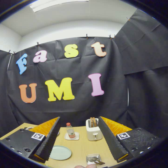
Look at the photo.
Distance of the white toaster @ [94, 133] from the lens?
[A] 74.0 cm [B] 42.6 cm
B
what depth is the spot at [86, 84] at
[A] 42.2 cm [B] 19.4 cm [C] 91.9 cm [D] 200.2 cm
C
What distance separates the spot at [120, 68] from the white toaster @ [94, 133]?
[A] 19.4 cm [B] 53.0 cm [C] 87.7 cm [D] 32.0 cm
C
